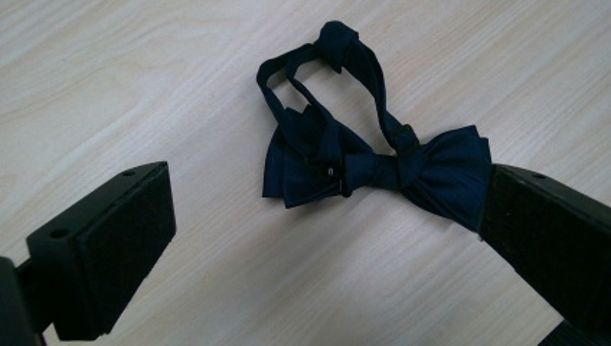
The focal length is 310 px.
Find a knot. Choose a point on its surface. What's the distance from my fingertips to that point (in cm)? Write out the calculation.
Where the fingertips would meet: pixel (333, 191), depth ≈ 11.2 cm
Knot: pixel (337, 35), depth ≈ 14.9 cm
Forward = object depth − fingertip depth = 14.9 − 11.2 = 3.7 cm
Right of the fingertips ≈ 0.5 cm
Down from the fingertips ≈ -7.2 cm
Total distance = √(forward² + right² + down²) = √(3.7² + 0.5² + (-7.2)²) = 8.1 cm
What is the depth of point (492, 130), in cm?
17.1
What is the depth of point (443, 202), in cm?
15.3
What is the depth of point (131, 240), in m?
0.072
